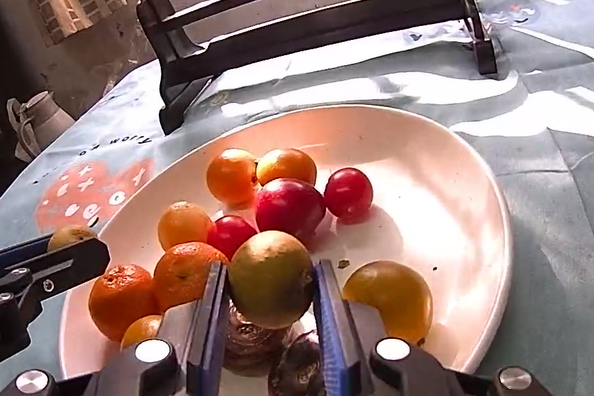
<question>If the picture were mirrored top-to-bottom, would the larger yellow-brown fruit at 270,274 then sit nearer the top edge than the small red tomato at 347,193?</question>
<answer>yes</answer>
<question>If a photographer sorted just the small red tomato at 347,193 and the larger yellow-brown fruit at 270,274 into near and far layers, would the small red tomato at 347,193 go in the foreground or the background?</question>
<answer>the background</answer>
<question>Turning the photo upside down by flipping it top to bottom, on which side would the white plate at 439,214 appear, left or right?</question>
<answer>right</answer>
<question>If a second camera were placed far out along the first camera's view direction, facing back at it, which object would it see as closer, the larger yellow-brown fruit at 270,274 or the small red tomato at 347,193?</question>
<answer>the small red tomato</answer>
